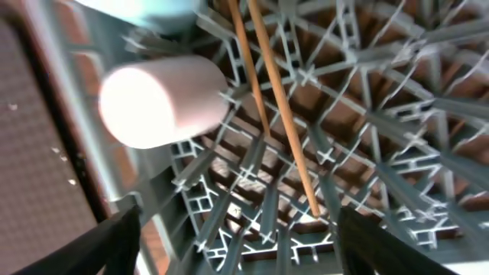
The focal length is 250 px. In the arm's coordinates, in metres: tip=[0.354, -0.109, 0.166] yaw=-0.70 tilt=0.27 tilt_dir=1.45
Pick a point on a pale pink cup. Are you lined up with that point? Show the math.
Pale pink cup: at (162, 104)
Spot straight below the gripper: (267, 139)
Offset right in the image ~ -0.062 m
Offset up in the image ~ 0.042 m
Image right, in the arm's axes = (cos(yaw), sin(yaw)) = (cos(-0.70), sin(-0.70)) = (0.765, -0.644)
Image up, in the arm's axes = (-sin(yaw), cos(yaw)) = (0.644, 0.765)
Move = offset right * image right + offset up * image up = -0.062 * (0.765, -0.644) + 0.042 * (0.644, 0.765) = (-0.020, 0.072) m
Goal = tip + move = (0.354, -0.109) + (-0.020, 0.072) = (0.334, -0.037) m
Length of the move = sqrt((-0.020)**2 + 0.072**2) = 0.075 m
Lined up (within 0.02 m)? 0.075 >= 0.02, so no
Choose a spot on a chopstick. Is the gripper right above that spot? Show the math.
Chopstick: at (263, 39)
Spot straight below the gripper: (267, 139)
Offset right in the image ~ -0.002 m
Offset up in the image ~ 0.087 m
Image right, in the arm's axes = (cos(yaw), sin(yaw)) = (cos(-0.70), sin(-0.70)) = (0.765, -0.644)
Image up, in the arm's axes = (-sin(yaw), cos(yaw)) = (0.644, 0.765)
Move = offset right * image right + offset up * image up = -0.002 * (0.765, -0.644) + 0.087 * (0.644, 0.765) = (0.054, 0.068) m
Goal = tip + move = (0.354, -0.109) + (0.054, 0.068) = (0.408, -0.041) m
Length of the move = sqrt(0.054**2 + 0.068**2) = 0.087 m
Lined up (within 0.02 m)? 0.087 >= 0.02, so no
